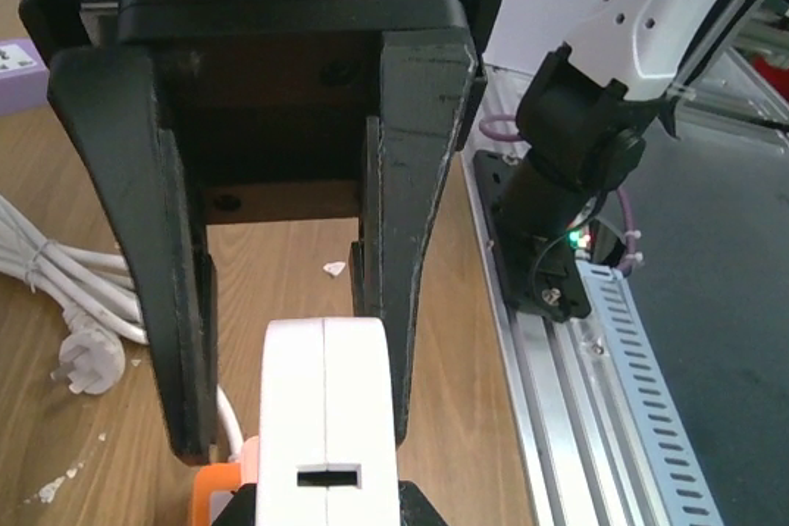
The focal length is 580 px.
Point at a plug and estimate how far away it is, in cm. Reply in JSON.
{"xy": [91, 359], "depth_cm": 30.3}
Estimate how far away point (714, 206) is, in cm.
61.7
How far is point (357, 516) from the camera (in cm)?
7.4
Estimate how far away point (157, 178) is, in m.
0.107
